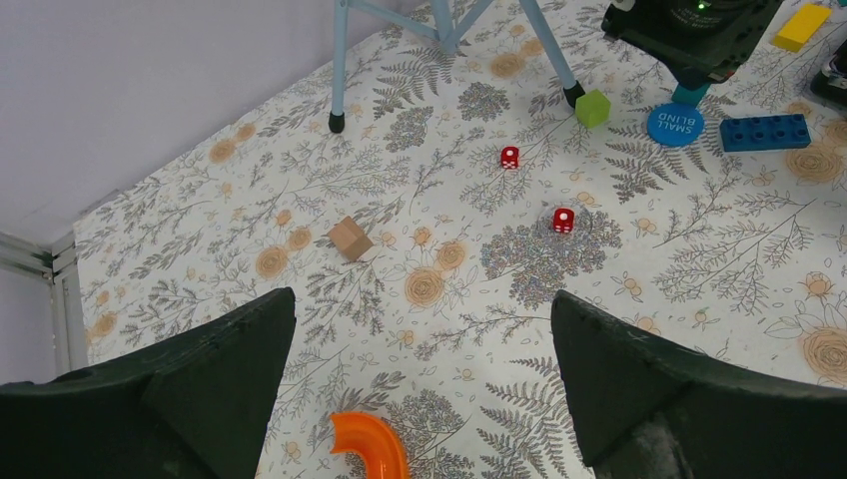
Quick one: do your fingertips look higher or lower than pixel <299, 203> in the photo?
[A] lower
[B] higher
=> [A]
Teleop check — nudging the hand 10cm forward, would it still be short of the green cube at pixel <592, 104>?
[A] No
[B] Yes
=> [B]
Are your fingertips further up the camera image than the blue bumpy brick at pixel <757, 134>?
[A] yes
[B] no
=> [B]
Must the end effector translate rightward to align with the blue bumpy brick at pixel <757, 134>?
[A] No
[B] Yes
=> [B]
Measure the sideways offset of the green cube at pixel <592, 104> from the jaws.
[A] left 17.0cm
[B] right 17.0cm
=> [B]
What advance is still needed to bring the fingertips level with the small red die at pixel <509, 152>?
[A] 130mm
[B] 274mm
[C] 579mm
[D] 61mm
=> [B]
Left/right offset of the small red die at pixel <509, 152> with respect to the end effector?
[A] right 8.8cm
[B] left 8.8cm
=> [A]
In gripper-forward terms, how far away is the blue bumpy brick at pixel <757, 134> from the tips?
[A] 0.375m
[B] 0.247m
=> [B]
